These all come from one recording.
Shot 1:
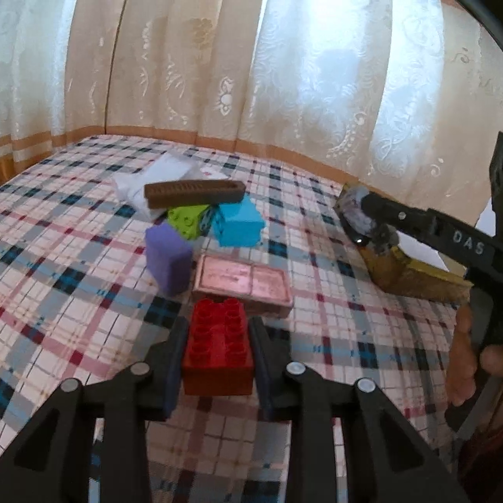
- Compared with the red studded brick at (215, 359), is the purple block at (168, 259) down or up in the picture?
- up
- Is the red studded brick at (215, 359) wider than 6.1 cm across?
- no
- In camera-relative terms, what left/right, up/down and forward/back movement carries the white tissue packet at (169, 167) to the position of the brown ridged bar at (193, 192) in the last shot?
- right by 3.0 cm, then down by 3.8 cm, then back by 2.8 cm
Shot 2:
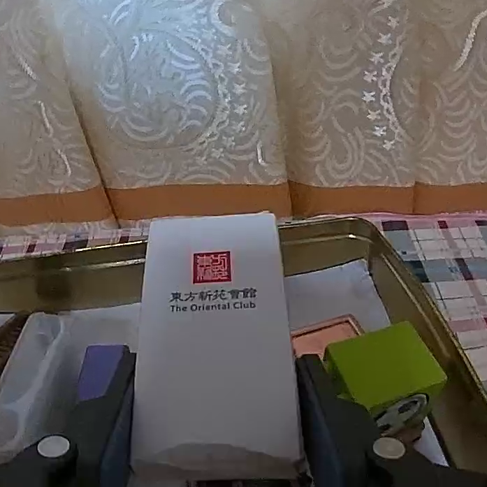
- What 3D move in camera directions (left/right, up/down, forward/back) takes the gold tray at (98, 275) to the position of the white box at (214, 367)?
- right by 7.0 cm, then down by 1.5 cm, then back by 14.5 cm
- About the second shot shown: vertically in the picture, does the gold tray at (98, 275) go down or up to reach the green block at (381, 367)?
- down
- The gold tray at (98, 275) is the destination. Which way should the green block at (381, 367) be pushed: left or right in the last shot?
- left
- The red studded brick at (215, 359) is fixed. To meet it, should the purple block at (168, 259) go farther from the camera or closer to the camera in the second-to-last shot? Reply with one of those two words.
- closer
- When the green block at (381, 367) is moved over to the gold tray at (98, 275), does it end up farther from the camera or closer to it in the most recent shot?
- farther
